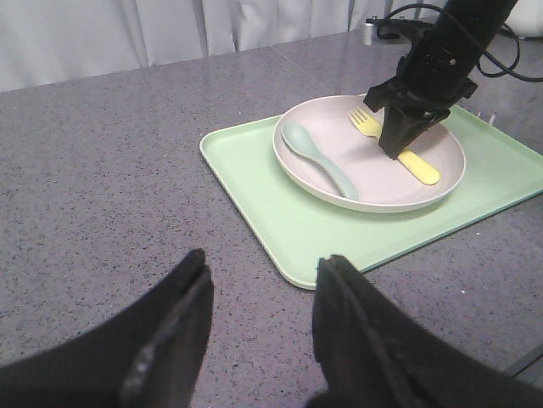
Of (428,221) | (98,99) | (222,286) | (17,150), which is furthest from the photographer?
(98,99)

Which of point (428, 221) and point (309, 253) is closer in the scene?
point (309, 253)

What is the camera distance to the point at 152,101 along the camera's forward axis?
0.61 m

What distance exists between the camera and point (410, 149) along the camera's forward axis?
524 millimetres

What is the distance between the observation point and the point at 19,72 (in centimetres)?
62.0

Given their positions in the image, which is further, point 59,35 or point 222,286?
point 59,35

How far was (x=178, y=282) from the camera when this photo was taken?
3.76 inches

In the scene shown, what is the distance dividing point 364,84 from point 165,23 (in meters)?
0.34

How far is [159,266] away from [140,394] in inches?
12.96

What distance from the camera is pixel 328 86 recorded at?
0.67 meters

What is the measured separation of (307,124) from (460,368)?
1.644 feet

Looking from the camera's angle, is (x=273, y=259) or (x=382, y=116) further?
(x=382, y=116)

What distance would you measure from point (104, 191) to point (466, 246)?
38.0 centimetres

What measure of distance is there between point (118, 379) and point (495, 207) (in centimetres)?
46.4

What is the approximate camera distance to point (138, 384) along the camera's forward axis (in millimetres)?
64

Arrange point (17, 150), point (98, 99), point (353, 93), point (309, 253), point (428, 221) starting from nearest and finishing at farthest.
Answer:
point (309, 253) → point (428, 221) → point (17, 150) → point (98, 99) → point (353, 93)

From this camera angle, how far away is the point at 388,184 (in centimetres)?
47.4

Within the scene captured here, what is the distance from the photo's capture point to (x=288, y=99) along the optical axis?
0.63 m

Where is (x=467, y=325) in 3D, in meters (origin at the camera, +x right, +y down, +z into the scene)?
(0.161, 0.115, 0.345)

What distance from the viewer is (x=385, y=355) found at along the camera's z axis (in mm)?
74

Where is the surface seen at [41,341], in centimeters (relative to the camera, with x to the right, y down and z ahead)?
(-17.7, 12.0, 32.3)

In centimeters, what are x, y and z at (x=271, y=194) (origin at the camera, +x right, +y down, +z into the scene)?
(0.0, 1.0, 45.7)

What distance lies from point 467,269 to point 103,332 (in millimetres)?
382
